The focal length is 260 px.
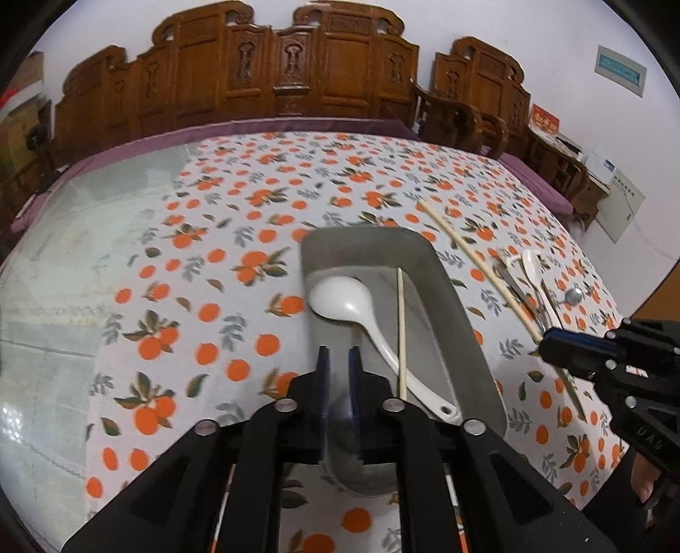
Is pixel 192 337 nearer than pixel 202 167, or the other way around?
pixel 192 337

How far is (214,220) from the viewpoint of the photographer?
0.991ft

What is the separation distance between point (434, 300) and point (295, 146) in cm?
42.9

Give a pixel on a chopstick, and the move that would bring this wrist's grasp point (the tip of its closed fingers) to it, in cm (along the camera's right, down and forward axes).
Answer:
[400, 332], offset (5.3, 0.2, 9.1)

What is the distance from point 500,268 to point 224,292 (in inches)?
13.41

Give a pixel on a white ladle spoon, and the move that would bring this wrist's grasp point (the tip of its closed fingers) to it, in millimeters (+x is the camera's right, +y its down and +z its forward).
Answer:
(340,298), offset (1, -27, 88)

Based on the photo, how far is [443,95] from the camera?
0.997 m

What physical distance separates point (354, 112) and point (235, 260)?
1.105 metres

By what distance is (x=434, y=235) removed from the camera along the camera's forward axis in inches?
13.02

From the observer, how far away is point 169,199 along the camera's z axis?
12.93 inches

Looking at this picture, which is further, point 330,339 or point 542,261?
point 542,261

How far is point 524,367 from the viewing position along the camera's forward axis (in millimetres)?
218

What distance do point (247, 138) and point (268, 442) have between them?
0.609 metres

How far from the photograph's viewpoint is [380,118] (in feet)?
3.439

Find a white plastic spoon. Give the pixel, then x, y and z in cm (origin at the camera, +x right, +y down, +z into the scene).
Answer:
(534, 266), at (28.7, -3.4, 30.8)

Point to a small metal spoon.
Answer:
[572,297]

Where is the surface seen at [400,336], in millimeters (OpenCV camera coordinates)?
(52, 40, 220)

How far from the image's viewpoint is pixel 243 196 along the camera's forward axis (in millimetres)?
343

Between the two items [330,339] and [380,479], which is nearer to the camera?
[380,479]

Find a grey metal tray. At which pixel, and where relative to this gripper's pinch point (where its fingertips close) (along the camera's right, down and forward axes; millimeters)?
(442,289), offset (91, -35, 87)

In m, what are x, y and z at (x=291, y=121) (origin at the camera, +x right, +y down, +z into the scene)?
(-0.201, -0.705, 0.919)

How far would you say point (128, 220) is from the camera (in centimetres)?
29.7
